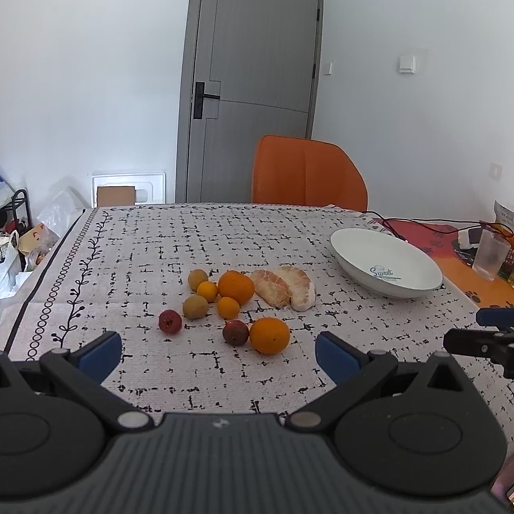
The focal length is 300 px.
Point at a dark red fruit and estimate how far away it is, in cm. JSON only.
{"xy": [235, 331], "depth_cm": 28.0}
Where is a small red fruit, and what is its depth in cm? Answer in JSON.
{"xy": [171, 322], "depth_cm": 29.1}
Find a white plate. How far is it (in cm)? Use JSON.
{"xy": [386, 265], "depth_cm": 46.3}
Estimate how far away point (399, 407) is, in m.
0.06
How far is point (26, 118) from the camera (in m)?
1.37
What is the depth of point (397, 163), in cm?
110.2
